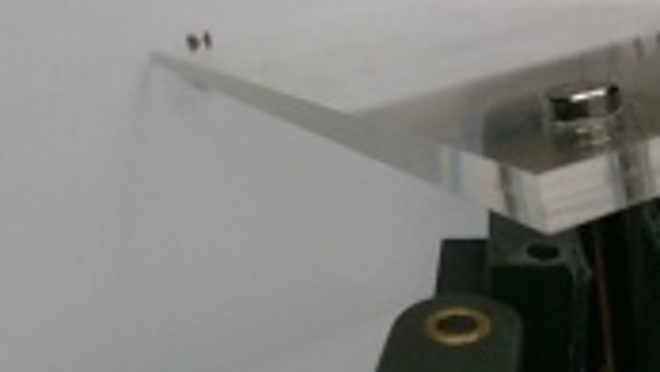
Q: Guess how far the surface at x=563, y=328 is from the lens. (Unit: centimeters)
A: 8 cm
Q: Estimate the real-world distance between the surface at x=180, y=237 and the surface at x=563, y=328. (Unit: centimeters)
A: 17 cm
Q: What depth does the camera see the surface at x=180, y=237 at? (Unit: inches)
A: 9 in
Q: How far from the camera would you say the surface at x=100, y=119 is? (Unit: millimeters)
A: 271 mm
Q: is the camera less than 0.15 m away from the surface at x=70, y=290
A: no
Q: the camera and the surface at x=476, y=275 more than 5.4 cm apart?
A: yes
